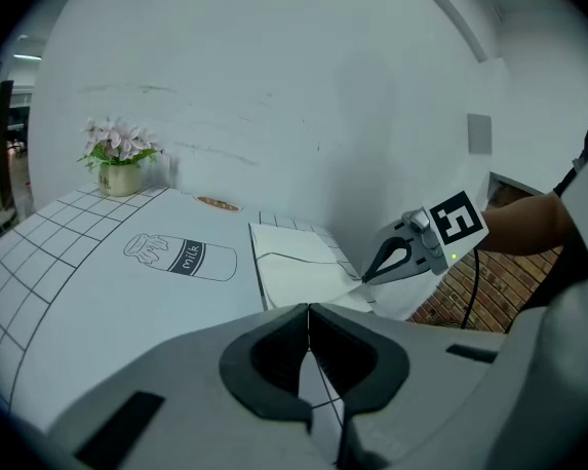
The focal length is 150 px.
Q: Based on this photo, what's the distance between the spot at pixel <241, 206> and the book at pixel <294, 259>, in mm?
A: Approx. 269mm
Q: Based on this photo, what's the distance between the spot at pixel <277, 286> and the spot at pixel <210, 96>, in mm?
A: Approx. 531mm
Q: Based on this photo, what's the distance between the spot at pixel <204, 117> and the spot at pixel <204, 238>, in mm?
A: Approx. 360mm
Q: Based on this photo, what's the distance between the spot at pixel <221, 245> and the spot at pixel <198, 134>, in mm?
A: Approx. 353mm
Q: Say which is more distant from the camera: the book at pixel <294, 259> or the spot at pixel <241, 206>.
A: The spot at pixel <241, 206>
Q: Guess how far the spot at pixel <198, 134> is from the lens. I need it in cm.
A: Approx. 37.3cm
